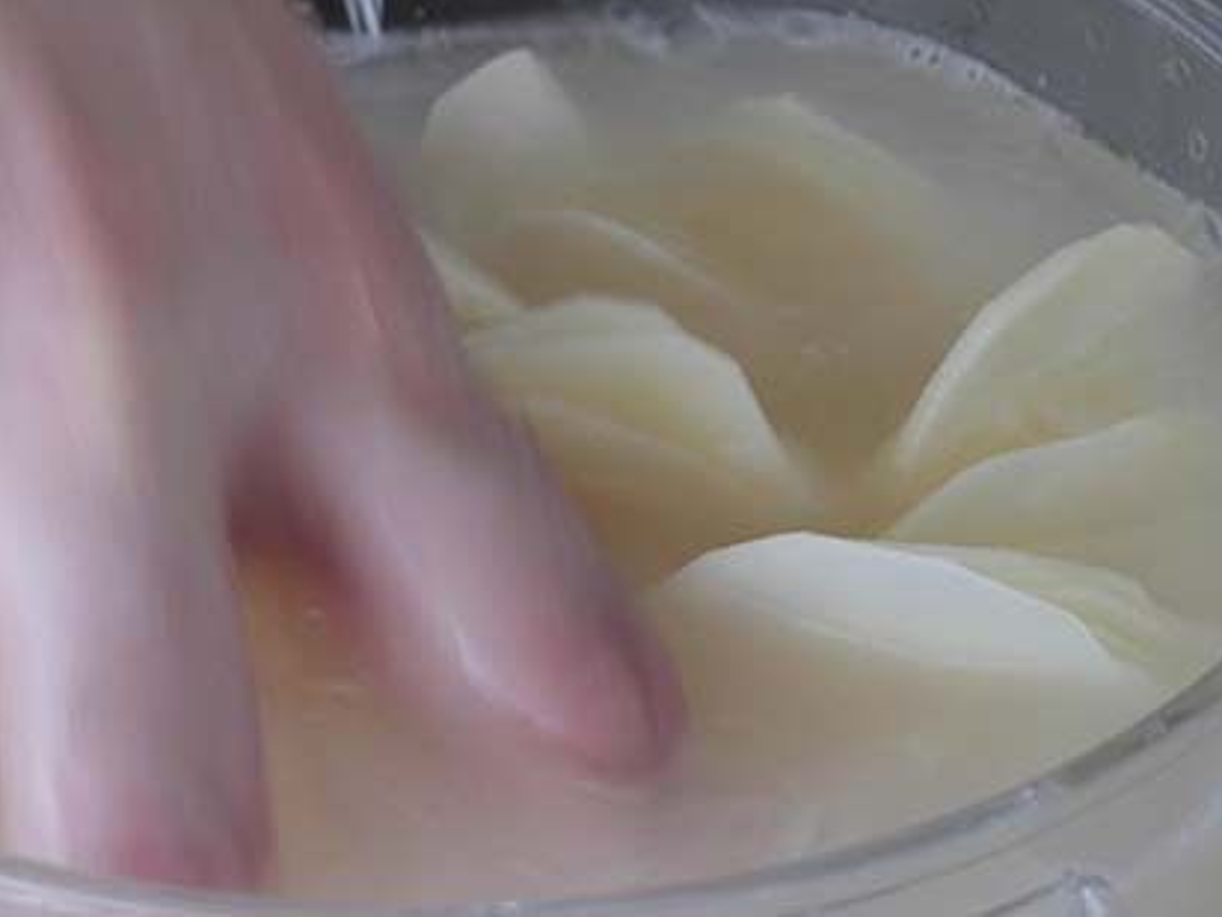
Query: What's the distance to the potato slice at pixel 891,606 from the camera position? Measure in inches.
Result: 15.6 in from the camera.
